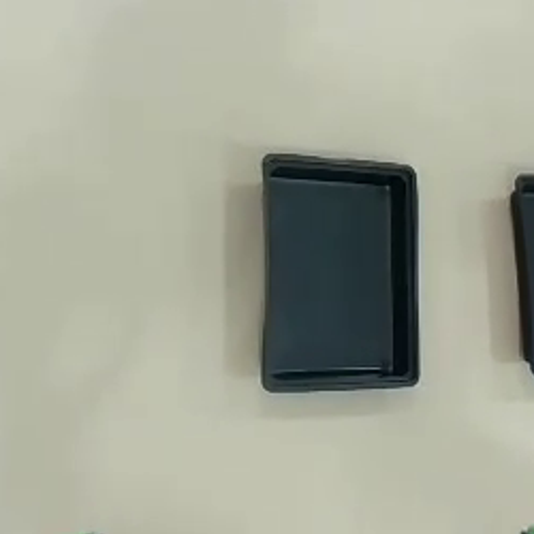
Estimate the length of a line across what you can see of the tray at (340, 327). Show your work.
True size ≈ 12.8 cm
Opposite edges: (268, 273), (415, 273)
Apparent size = 415 - 268 = 147 px
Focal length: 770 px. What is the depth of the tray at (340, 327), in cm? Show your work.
Depth = focal length · true size / apparent size = 770 · 12.8 / 147 = 67.0 cm
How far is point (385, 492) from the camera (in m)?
0.665
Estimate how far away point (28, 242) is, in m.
0.565
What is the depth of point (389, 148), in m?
0.676
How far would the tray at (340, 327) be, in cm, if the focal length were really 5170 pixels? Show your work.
Depth = focal length · true size / apparent size = 5170 · 12.8 / 147 = 450.2 cm
